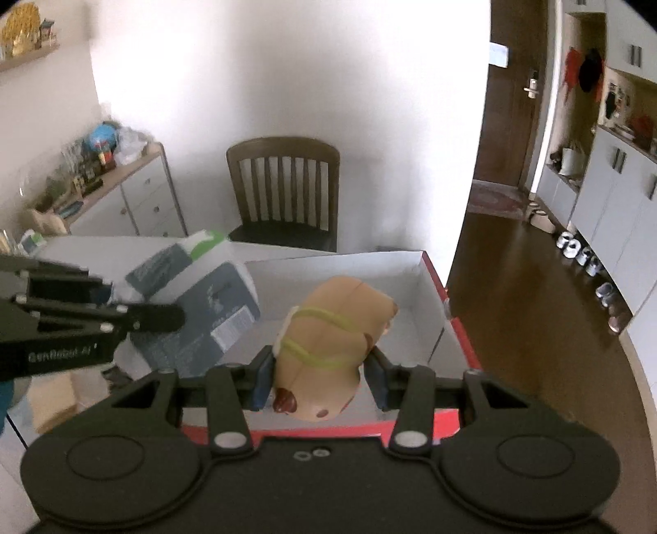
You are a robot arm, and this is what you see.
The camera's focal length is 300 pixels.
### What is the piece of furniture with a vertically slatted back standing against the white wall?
A wooden chair

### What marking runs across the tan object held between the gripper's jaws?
It has yellow-green stripes running across it.

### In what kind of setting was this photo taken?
It was taken indoors, in a home-like room with white walls, cabinets and a dark floor.

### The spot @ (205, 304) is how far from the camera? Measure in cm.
19.1 cm

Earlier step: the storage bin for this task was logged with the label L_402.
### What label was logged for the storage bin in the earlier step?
The storage bin was logged with the label L_402.

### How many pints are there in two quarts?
Four pints

